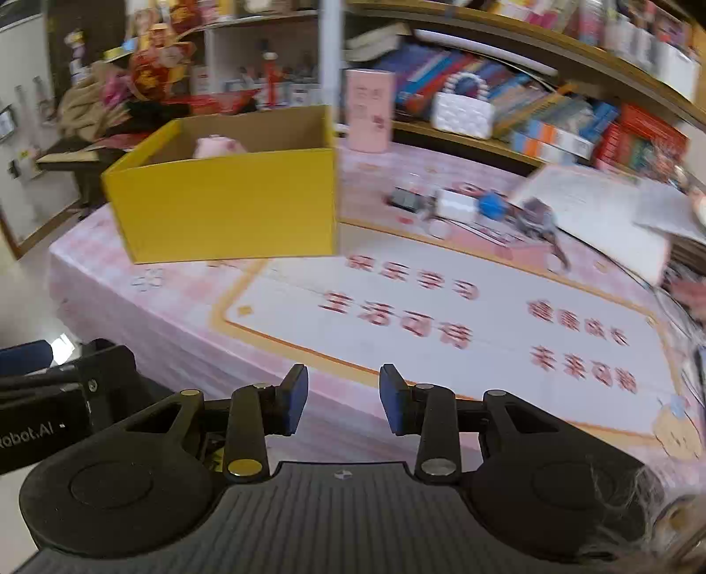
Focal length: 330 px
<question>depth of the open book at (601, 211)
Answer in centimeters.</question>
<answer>About 39.2 centimeters.</answer>
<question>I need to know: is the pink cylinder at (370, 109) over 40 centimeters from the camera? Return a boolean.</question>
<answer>True</answer>
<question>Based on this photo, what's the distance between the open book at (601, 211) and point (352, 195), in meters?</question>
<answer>About 0.402 meters.</answer>
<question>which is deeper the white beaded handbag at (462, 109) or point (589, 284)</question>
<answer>The white beaded handbag at (462, 109).</answer>
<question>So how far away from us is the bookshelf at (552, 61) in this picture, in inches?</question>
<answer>About 19.1 inches.</answer>
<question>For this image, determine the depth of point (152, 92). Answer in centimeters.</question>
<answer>About 73.9 centimeters.</answer>
